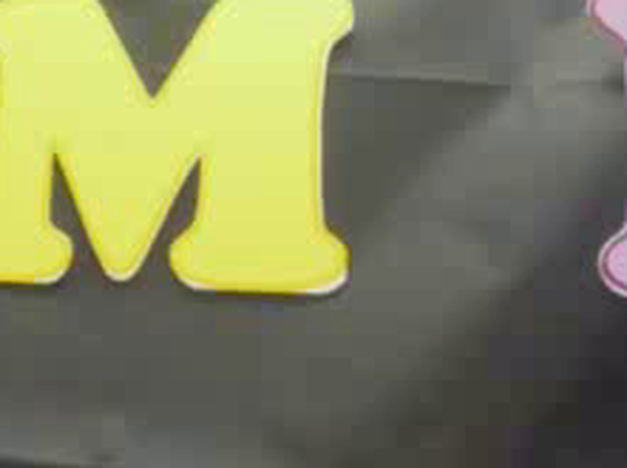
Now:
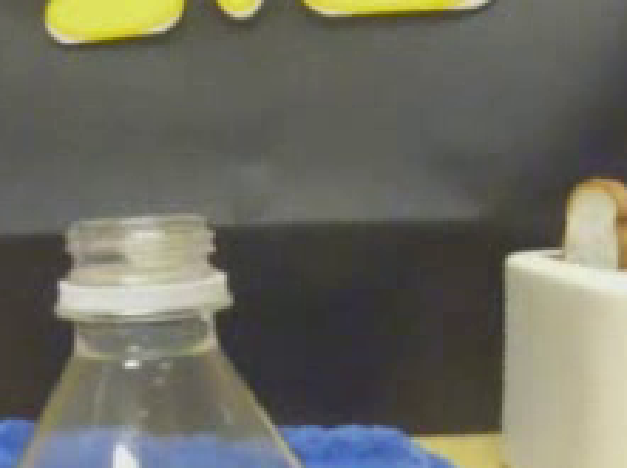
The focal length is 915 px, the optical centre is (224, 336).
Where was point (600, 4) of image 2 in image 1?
[435, 297]
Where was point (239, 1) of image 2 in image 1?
[119, 264]
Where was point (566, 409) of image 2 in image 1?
out of view
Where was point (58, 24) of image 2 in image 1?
out of view
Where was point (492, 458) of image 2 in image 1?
out of view
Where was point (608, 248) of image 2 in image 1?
out of view
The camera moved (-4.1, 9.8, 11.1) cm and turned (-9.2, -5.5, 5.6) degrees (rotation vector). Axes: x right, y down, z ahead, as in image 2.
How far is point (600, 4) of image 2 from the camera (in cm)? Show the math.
In image 1: (435, 297)
Lens distortion: too large to triangulate
Depth by eye ≈ 58.1 cm
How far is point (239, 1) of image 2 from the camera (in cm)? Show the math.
In image 1: (119, 264)
Lens distortion: too large to triangulate
Depth by eye ≈ 67.1 cm
